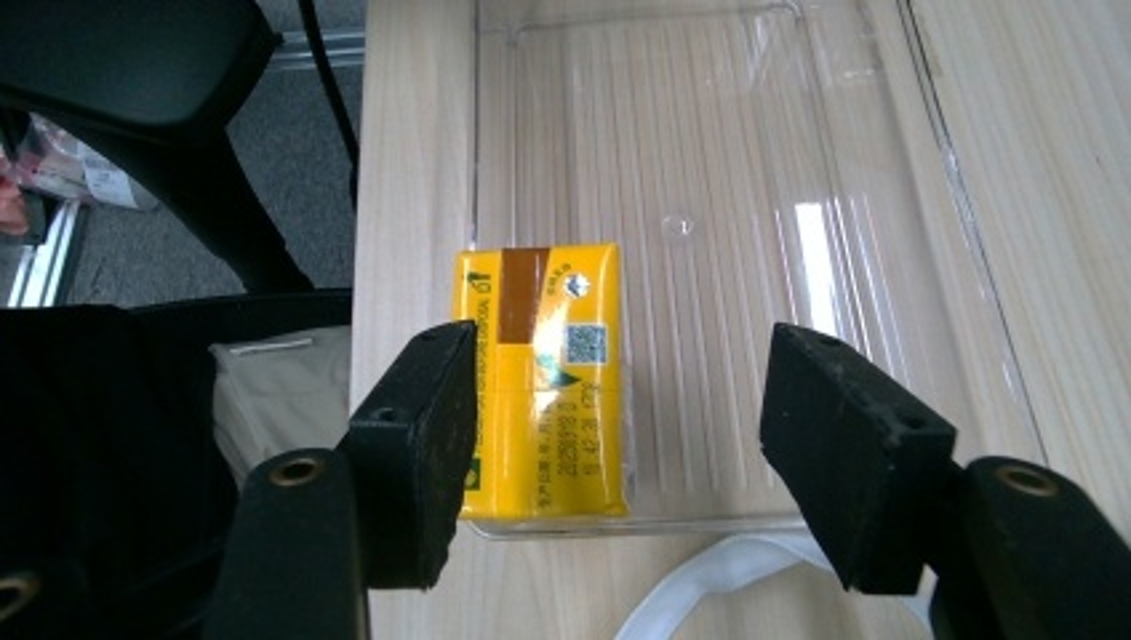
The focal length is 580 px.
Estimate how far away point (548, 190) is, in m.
0.279
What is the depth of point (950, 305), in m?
0.245
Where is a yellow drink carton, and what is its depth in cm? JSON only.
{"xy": [542, 382], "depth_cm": 12.8}
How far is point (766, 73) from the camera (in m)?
0.292
